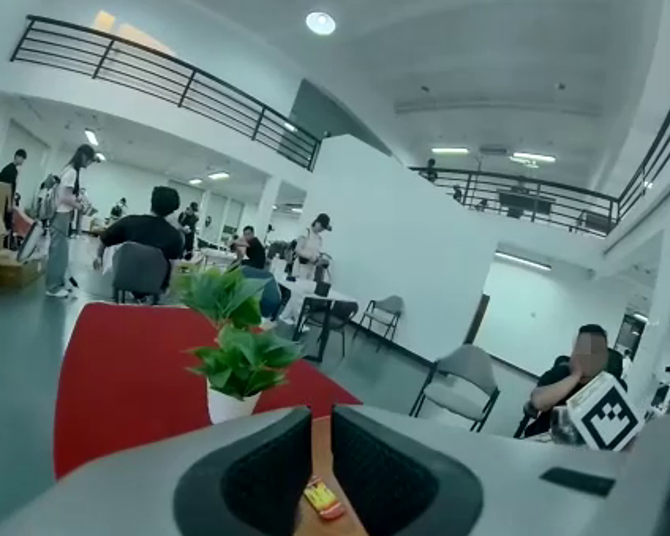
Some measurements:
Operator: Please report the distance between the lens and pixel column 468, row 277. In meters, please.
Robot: 3.12 m.
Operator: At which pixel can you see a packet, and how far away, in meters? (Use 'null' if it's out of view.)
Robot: column 323, row 497, 0.28 m
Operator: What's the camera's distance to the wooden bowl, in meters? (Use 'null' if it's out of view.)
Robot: null
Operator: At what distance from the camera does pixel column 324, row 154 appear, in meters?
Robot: 4.69 m.
